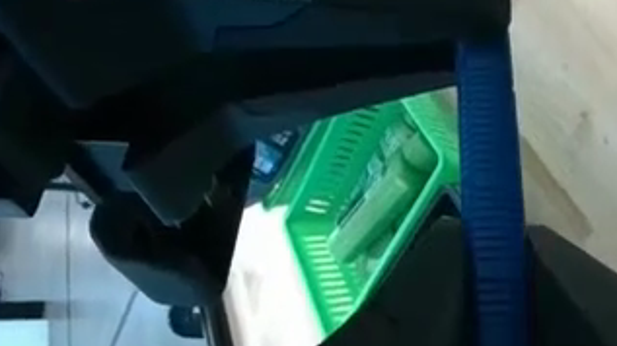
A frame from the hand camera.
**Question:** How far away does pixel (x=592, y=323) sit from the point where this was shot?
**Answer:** approximately 6.7 cm

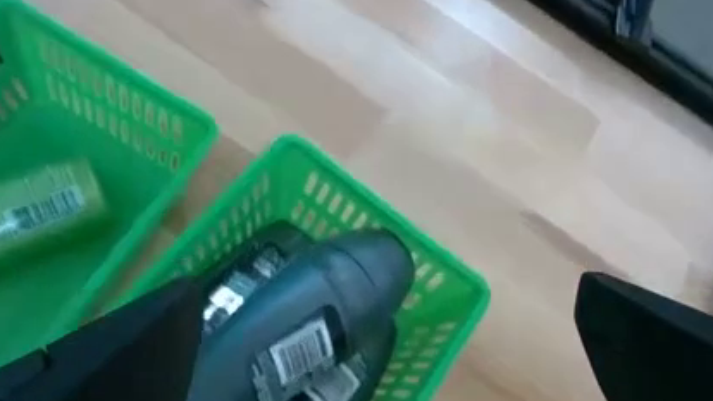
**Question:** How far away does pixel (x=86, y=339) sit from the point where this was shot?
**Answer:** approximately 7.6 cm

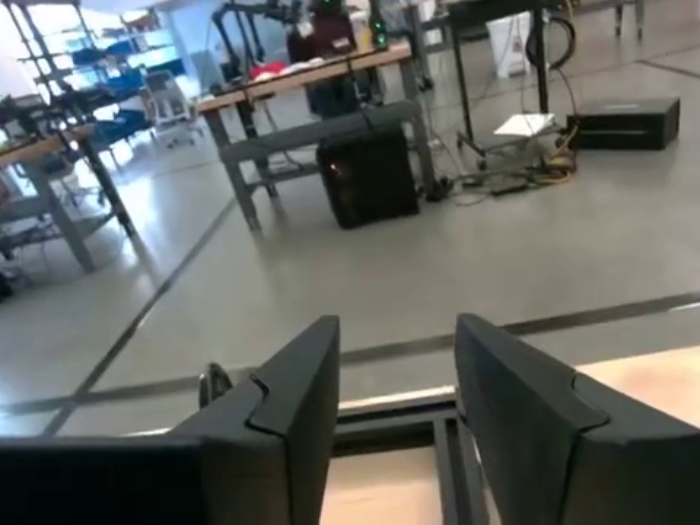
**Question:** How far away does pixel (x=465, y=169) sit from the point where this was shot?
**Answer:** approximately 289.2 cm

